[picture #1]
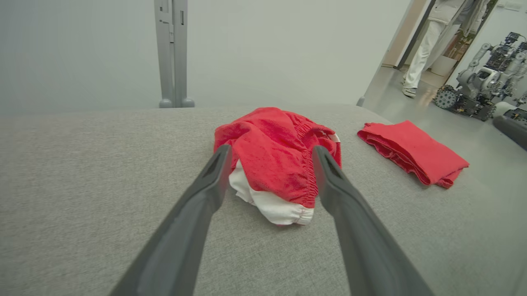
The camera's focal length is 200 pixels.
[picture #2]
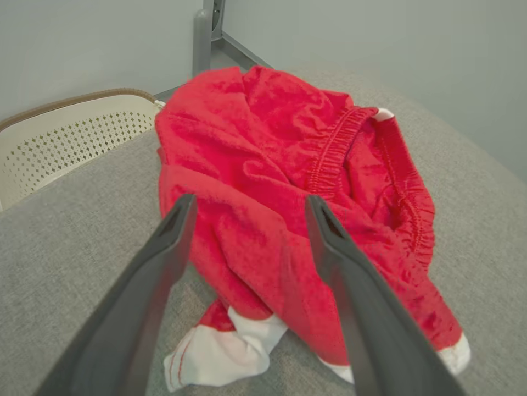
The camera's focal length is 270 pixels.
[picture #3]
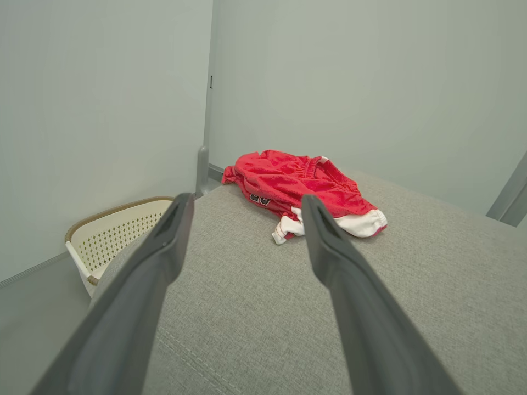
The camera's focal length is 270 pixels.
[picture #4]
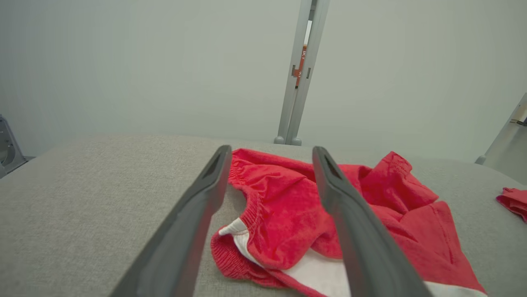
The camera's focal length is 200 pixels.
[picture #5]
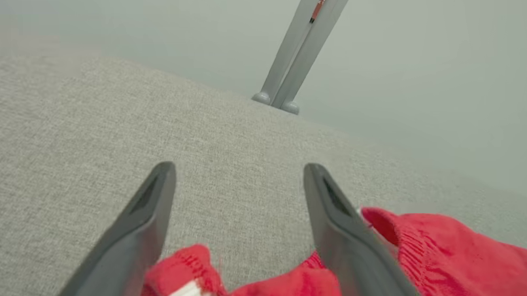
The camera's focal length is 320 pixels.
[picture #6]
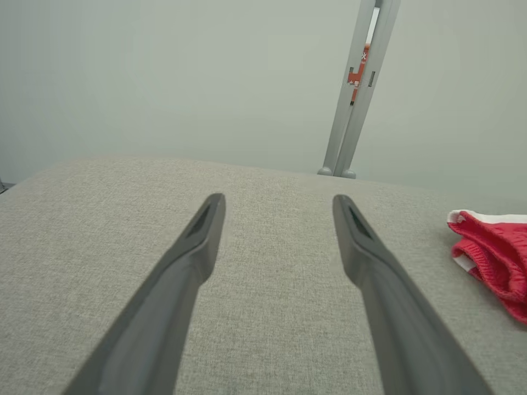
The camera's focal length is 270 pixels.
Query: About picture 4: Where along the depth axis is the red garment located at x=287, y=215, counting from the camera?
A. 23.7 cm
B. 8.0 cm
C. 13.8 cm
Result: A. 23.7 cm
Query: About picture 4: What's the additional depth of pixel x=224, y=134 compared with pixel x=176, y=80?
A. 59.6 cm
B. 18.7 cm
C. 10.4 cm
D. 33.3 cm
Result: C. 10.4 cm
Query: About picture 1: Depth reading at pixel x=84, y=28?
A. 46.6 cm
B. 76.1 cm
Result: A. 46.6 cm
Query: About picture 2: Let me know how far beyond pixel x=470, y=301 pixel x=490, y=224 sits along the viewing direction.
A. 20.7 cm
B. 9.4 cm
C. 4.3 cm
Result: C. 4.3 cm
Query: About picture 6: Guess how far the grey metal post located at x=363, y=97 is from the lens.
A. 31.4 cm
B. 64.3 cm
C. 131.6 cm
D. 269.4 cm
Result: B. 64.3 cm
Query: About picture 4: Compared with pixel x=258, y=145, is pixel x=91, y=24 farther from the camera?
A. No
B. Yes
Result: B. Yes
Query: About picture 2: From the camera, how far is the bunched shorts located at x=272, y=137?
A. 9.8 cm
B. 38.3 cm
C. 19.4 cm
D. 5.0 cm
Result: C. 19.4 cm
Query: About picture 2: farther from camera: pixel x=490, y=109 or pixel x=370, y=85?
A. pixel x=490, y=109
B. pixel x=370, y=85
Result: A. pixel x=490, y=109
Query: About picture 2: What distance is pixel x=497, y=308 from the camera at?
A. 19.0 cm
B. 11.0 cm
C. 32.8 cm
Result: A. 19.0 cm
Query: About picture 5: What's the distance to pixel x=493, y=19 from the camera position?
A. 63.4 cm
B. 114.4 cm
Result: A. 63.4 cm
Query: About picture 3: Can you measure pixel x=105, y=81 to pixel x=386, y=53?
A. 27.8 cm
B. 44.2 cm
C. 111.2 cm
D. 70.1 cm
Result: D. 70.1 cm
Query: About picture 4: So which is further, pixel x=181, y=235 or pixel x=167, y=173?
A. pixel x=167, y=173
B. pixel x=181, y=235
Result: A. pixel x=167, y=173
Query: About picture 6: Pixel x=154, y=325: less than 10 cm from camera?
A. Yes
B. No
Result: A. Yes
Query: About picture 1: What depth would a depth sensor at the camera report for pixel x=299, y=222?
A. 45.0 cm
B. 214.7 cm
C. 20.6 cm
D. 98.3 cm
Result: C. 20.6 cm
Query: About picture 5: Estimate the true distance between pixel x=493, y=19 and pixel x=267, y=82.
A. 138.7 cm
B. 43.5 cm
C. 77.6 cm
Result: B. 43.5 cm
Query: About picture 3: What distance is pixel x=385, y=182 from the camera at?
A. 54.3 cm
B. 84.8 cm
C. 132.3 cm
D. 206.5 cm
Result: A. 54.3 cm
